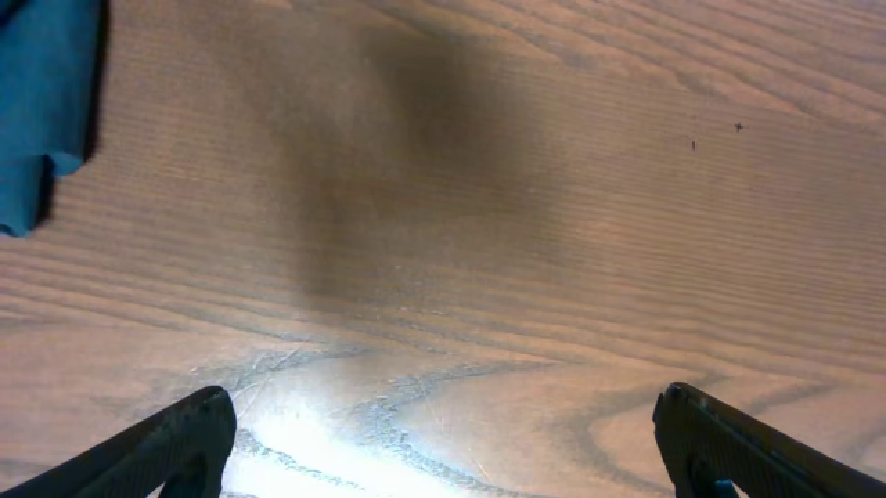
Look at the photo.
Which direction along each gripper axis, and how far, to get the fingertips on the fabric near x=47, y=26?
17.8 centimeters to the left, 7.4 centimeters up, 15.2 centimeters forward.
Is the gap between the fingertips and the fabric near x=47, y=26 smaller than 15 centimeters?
No.
